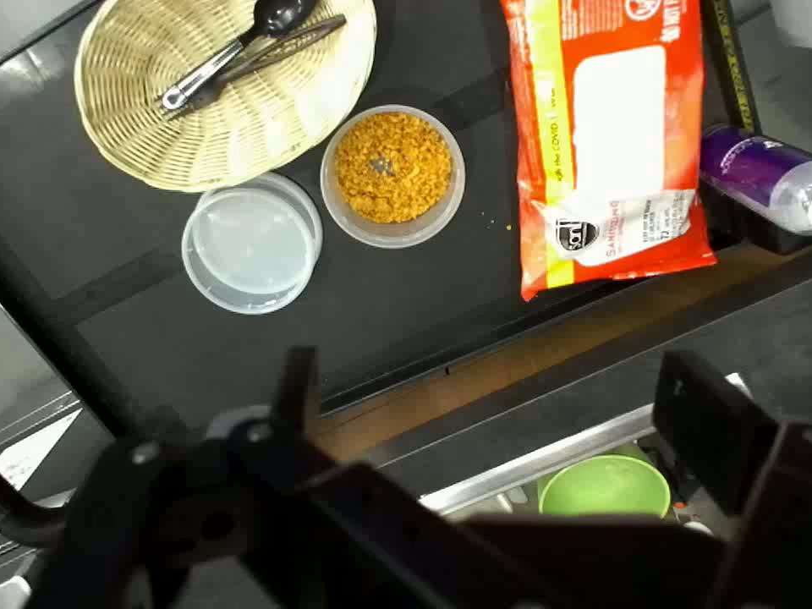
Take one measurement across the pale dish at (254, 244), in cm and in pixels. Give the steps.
Actual size ≈ 13.4 cm
Edges: (185, 270), (322, 226)
Apparent size = √((322 − 185)² + (270 − 226)²) = 144 px
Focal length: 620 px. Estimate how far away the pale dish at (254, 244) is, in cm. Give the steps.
Depth = focal length × actual size / apparent size = 620 × 13.4 / 144 = 57.7 cm
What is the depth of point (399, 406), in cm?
62.1
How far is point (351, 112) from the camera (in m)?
0.517
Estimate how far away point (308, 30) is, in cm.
48.0
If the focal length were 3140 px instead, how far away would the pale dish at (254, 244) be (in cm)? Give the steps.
Depth = focal length × actual size / apparent size = 3140 × 13.4 / 144 = 292.2 cm
